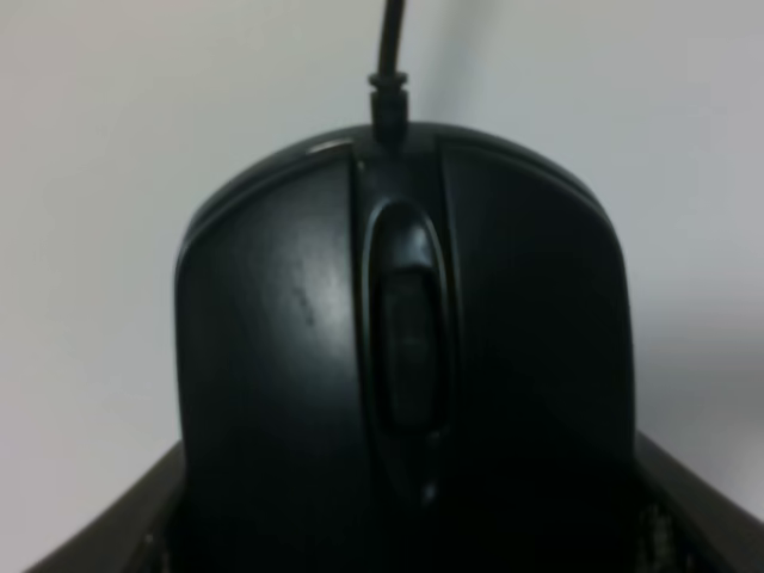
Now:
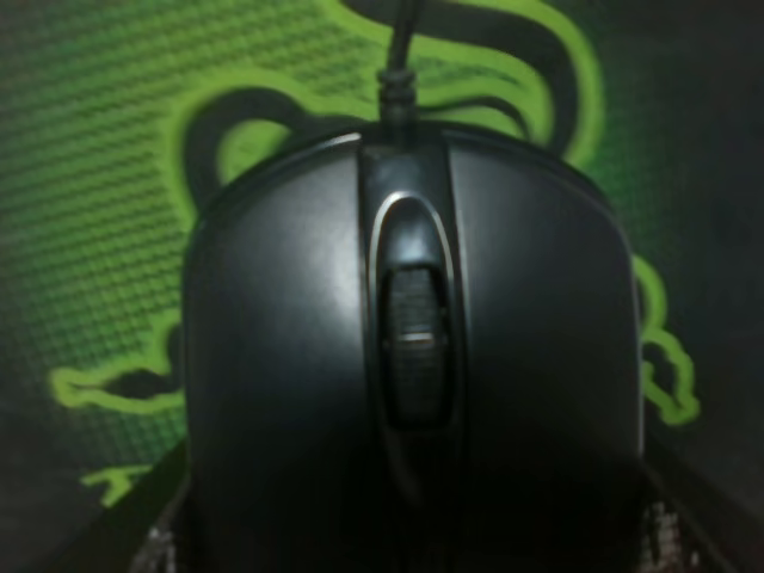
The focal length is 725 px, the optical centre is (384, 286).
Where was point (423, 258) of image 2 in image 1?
moved
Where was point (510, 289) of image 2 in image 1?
moved
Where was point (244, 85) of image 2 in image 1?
out of view
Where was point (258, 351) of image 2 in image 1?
moved
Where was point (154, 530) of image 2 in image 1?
on the gripper
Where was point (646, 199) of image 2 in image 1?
out of view
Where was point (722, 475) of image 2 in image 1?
on the gripper
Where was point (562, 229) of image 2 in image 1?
moved
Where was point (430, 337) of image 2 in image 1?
moved
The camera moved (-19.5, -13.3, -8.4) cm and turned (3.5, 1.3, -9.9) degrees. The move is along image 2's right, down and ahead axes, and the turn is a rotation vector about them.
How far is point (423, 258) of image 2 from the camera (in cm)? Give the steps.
In image 1: it moved, so can't triangulate
Depth ≈ 8.9 cm
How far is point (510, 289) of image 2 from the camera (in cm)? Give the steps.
In image 1: it moved, so can't triangulate
Depth ≈ 9.2 cm
